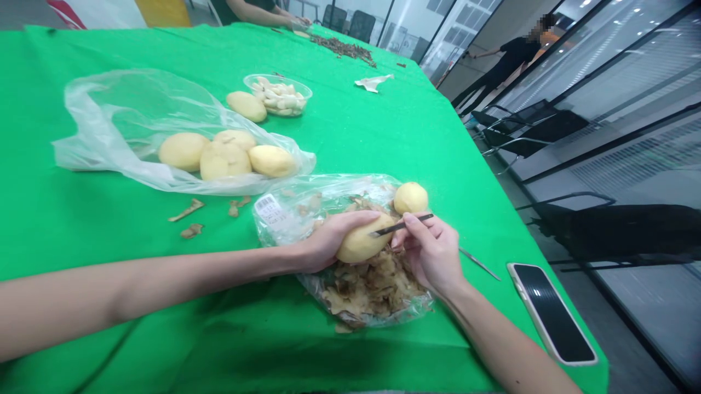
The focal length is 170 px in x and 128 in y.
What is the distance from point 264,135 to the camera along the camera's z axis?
11.10 inches

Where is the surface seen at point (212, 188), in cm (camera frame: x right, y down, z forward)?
(-15.9, -1.0, 18.9)

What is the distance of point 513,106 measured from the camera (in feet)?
13.003

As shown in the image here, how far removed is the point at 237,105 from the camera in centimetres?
33.5

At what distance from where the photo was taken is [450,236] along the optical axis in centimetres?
18.8

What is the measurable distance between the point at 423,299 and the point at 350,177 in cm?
25.4

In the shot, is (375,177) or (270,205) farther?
(375,177)

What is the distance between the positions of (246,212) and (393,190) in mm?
245

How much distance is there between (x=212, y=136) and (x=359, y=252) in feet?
1.034

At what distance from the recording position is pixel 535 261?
1.067 ft

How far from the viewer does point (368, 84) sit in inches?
29.46

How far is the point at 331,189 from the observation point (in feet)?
0.922

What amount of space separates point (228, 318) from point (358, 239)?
154 millimetres

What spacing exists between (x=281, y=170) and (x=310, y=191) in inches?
2.49

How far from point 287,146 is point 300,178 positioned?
8.3cm

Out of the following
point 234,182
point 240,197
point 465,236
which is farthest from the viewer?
point 465,236

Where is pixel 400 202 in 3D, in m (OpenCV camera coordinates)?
(0.070, 0.015, 0.278)

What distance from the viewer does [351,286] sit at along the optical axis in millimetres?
203

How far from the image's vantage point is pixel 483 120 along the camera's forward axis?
2.345 meters

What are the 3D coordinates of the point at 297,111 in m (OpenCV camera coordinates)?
(-0.144, -0.268, 0.414)

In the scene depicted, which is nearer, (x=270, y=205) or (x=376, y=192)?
(x=270, y=205)

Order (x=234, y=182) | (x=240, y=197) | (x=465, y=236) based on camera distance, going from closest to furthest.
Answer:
(x=234, y=182) < (x=240, y=197) < (x=465, y=236)

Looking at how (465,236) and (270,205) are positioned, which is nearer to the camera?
(270,205)
